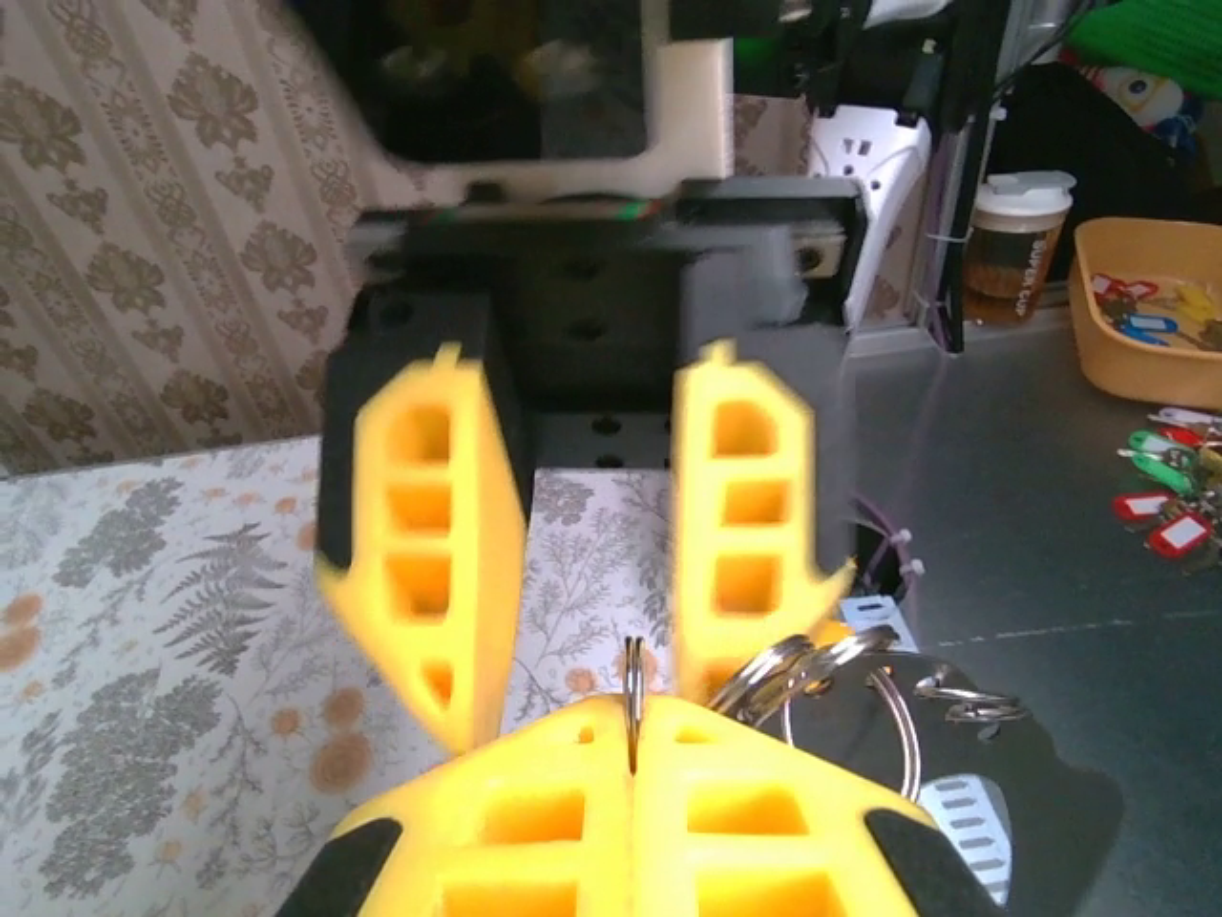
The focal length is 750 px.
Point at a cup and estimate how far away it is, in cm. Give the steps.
Location: (1024, 205)
Edges: (999, 323), (1029, 173)
Apparent size = √((1029 − 999)² + (323 − 173)²) = 153 px
Physical size ≈ 14.3 cm
Depth = focal length × physical size / apparent size = 750 × 14.3 / 153 = 70.1 cm
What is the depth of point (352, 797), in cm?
45.9
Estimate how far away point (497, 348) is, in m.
0.137
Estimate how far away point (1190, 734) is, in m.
0.441
